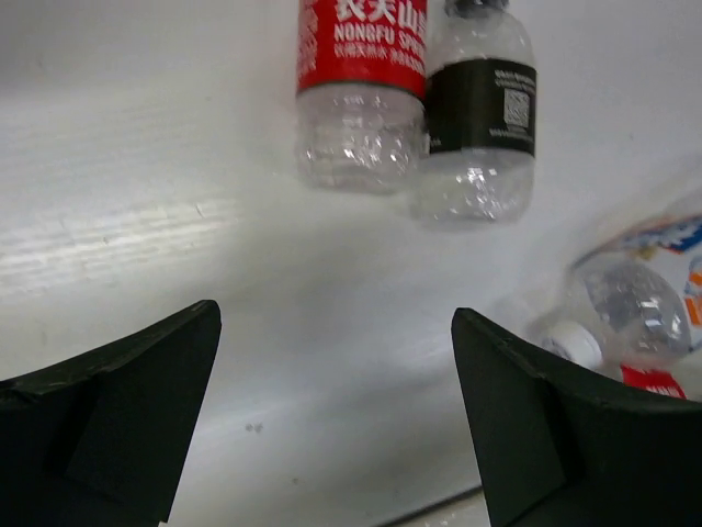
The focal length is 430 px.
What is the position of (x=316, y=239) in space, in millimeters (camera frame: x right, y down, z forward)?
(-19, -15, 241)

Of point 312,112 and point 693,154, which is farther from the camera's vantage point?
point 693,154

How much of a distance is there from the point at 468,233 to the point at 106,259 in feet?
0.662

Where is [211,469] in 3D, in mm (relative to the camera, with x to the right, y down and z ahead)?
(-76, 109, 232)

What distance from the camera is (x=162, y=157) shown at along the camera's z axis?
0.221 meters

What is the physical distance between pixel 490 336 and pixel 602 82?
25.7 cm

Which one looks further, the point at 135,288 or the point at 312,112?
the point at 135,288

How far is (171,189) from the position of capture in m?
0.223

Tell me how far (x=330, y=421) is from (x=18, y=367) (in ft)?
0.529

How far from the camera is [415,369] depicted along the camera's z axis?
25.8 cm

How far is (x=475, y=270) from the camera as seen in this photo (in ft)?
0.870

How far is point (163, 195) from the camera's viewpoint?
0.728 feet

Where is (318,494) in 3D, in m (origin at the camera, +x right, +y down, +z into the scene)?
(-0.019, 0.131, 0.247)

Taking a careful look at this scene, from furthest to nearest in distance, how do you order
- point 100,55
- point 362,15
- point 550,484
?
point 100,55 → point 362,15 → point 550,484

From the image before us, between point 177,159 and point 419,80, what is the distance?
12.8 cm

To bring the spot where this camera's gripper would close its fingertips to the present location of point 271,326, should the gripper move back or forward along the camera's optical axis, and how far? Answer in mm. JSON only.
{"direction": "forward", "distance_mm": 88}

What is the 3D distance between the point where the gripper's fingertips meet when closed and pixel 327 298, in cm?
9.5

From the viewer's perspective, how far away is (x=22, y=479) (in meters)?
0.065

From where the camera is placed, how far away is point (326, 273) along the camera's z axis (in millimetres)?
243

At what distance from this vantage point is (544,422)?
3.09 inches

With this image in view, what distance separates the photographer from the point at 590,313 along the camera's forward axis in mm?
264

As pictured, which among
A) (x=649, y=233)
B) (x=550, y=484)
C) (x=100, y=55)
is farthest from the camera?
(x=649, y=233)

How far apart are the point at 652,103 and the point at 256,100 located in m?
0.267

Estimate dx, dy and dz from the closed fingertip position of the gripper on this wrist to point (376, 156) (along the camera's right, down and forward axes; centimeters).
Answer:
(1.9, -7.2, 6.4)

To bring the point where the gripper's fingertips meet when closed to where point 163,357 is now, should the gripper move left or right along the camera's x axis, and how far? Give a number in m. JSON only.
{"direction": "left", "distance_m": 0.042}

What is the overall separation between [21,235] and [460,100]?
22.0 cm

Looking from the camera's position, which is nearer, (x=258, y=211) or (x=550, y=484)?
(x=550, y=484)
